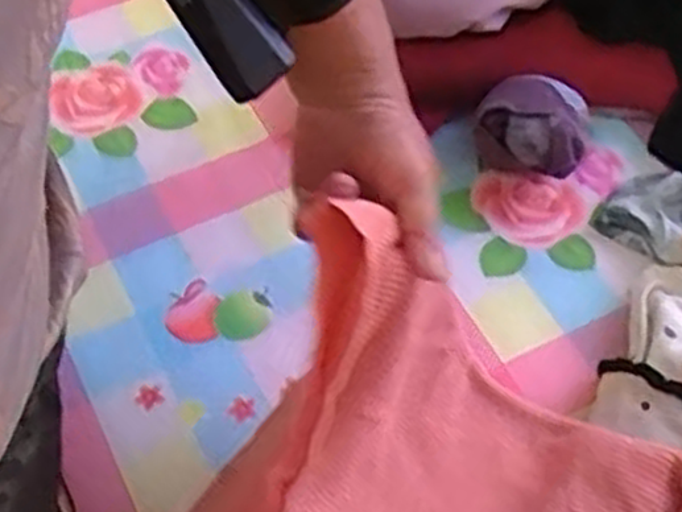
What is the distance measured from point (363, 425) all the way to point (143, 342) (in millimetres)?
175

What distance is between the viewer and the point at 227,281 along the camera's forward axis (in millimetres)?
676

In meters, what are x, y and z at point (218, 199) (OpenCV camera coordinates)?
(-0.092, -0.042, 0.719)

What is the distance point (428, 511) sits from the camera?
1.907ft

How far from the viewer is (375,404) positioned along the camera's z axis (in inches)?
21.61

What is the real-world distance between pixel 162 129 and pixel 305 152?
0.265 m

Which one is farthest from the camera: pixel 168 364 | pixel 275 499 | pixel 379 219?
pixel 168 364

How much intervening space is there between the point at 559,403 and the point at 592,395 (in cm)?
2.2

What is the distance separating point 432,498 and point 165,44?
435mm

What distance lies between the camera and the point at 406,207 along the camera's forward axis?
1.623 feet

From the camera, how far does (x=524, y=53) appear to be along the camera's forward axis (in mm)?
743

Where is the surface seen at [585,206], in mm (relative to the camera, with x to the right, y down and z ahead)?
(184, -37, 727)

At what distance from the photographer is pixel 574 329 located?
663mm

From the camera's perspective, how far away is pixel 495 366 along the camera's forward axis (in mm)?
638

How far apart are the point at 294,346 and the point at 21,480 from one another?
0.729 ft

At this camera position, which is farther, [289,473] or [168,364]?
[168,364]

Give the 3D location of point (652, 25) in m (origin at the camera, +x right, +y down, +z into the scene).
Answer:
(0.237, -0.175, 0.738)

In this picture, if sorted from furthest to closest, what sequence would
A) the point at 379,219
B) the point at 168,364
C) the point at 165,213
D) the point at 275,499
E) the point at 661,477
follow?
the point at 165,213 > the point at 168,364 > the point at 661,477 > the point at 379,219 > the point at 275,499

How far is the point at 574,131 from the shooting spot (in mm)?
679

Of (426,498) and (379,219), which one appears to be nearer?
(379,219)

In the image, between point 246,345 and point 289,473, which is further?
point 246,345

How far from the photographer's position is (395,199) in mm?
495

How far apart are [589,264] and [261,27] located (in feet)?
1.114
